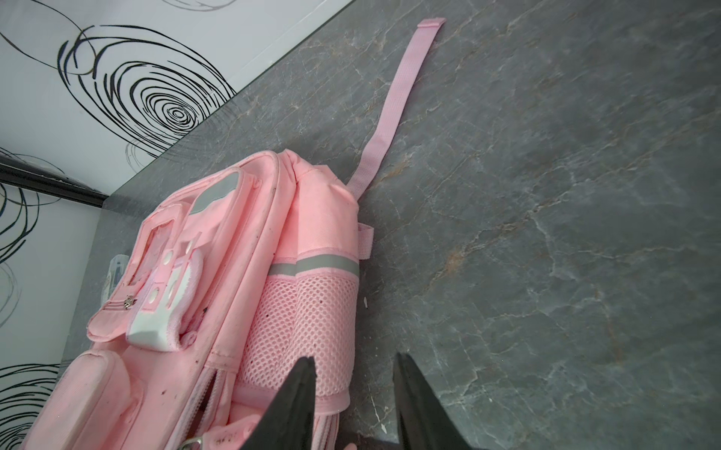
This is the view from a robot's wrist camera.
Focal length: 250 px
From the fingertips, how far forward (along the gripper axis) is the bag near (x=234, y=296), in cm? 7.7 centimetres forward.
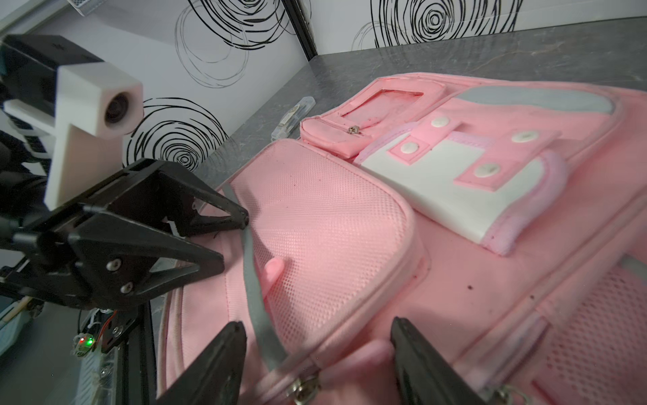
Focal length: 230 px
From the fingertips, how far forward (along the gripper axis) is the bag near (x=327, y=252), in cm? 4.5 centimetres forward.
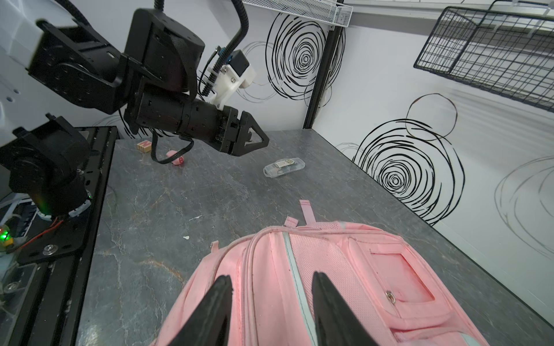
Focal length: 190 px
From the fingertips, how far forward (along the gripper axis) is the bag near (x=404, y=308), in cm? 7.9 centimetres forward.
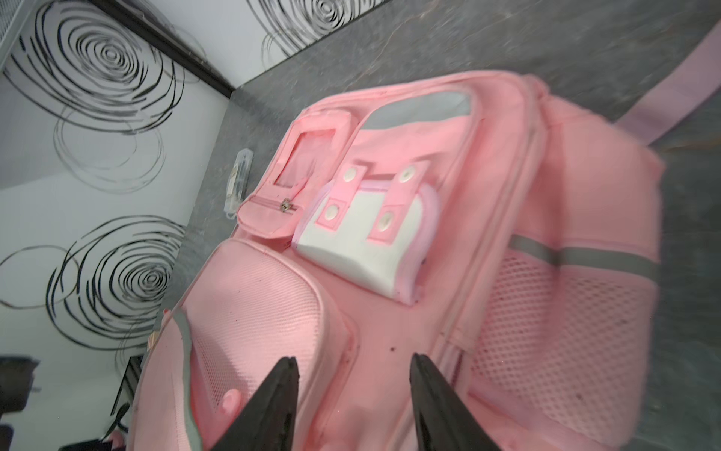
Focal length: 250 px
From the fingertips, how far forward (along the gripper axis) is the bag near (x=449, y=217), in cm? 7.5 centimetres forward.
